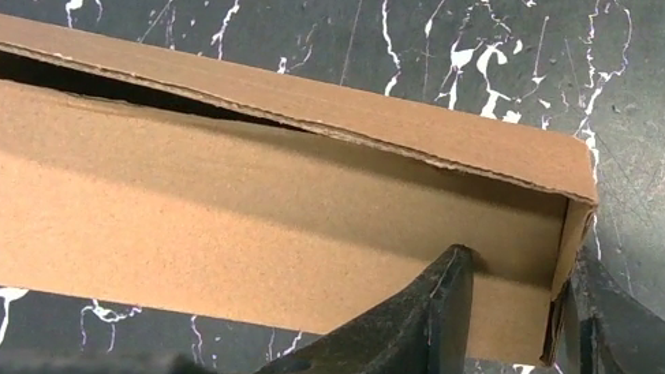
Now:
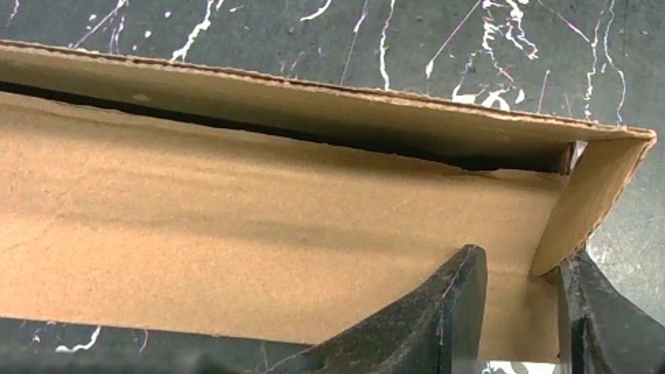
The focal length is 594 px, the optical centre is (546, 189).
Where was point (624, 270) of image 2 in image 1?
[629, 222]
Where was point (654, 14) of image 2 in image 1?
out of view
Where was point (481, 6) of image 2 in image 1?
out of view
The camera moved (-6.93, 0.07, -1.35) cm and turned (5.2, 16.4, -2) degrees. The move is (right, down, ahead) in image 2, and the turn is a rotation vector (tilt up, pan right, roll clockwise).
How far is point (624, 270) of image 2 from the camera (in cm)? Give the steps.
Match in image 1: (629, 222)
Lens distortion: small
Without the rotation = (629, 222) rotated by (-5.2, -16.4, 2) degrees = (456, 277)
Disparity in x = 456 − 624 = -168 px
Pixels from centre = 456 − 546 = -90 px
Depth = (focal length × move right − pixels from centre × move ahead) ÷ disparity = (594 × (-6.93) − (-90) × (-1.35)) ÷ (-168) = (-4116.42 − 121.5) ÷ (-168) = -4237.92 ÷ (-168) = 25.2 cm
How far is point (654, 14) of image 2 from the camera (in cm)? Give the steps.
Match in image 1: out of view, so can't triangulate
Depth ≈ 27.2 cm
